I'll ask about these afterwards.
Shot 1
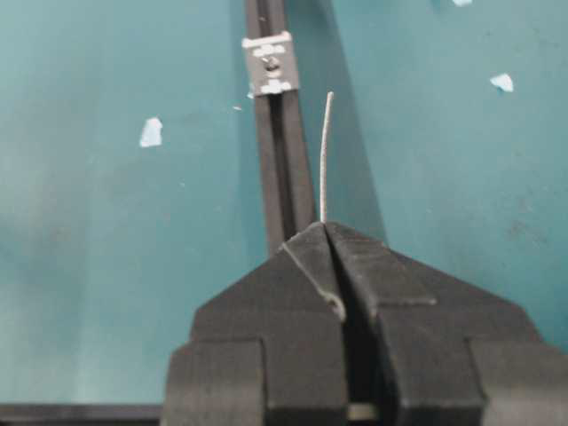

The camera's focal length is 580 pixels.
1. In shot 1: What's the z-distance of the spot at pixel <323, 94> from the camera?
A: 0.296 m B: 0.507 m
A
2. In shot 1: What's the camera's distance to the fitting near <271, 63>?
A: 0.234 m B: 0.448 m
A
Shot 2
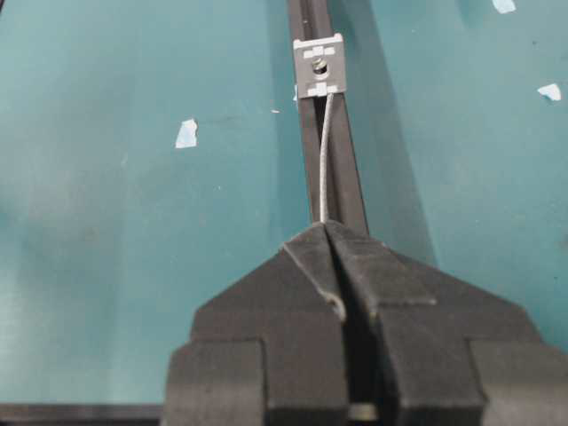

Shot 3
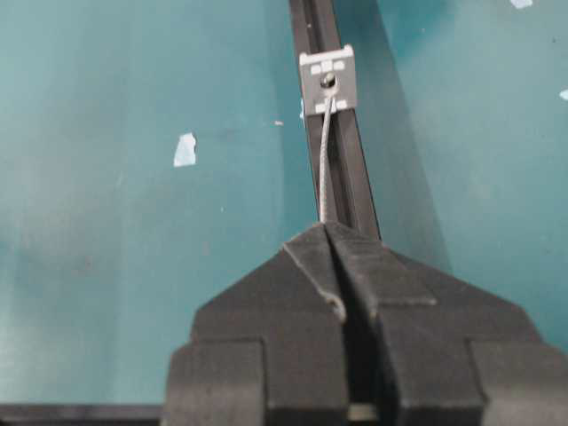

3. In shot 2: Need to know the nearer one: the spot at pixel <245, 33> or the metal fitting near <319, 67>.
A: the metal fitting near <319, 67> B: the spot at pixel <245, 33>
A
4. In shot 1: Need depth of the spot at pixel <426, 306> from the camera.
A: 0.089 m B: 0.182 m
A
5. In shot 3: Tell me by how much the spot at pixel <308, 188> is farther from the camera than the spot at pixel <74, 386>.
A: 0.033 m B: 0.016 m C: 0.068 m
A
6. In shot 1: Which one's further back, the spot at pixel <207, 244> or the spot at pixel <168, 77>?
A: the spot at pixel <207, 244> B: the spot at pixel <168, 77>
B
